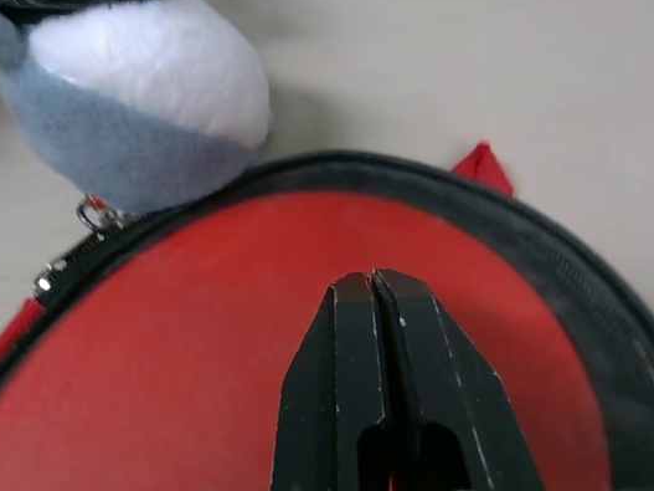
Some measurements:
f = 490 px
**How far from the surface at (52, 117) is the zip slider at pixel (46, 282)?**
0.046 metres

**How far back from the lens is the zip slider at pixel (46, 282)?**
0.134 metres

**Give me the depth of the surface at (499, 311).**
0.123 metres

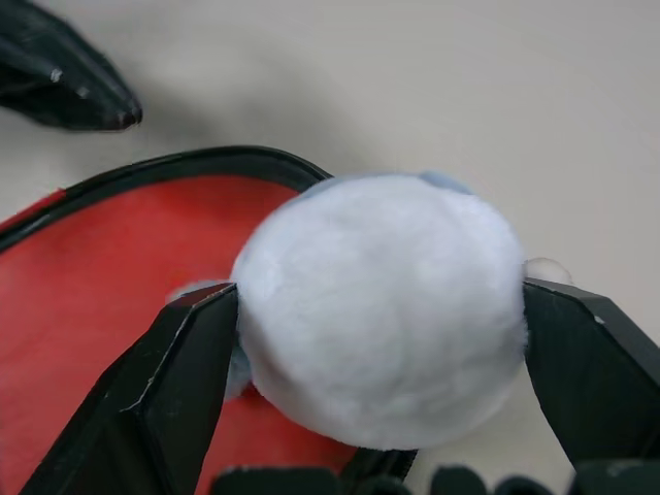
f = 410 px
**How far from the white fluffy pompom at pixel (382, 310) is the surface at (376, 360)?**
0.010 metres

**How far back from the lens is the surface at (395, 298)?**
0.081 metres

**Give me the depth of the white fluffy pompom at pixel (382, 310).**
0.081 metres

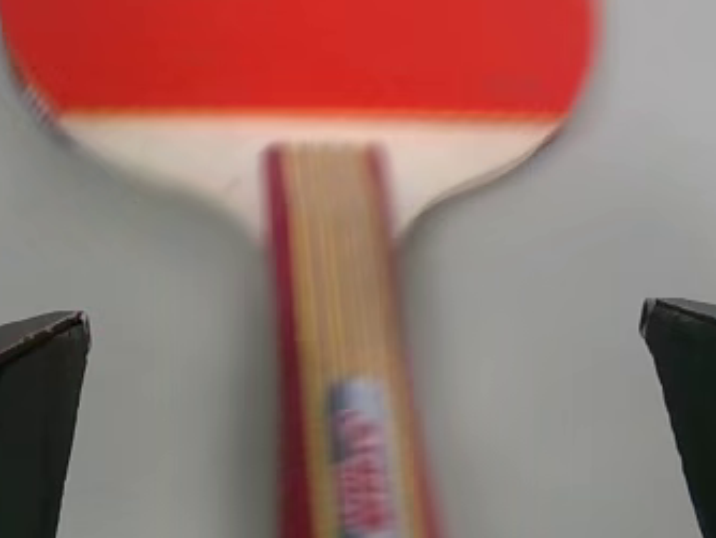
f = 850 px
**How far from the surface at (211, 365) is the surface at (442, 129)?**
0.069 metres

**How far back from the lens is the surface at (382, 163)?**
0.170 metres

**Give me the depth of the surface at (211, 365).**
0.161 metres

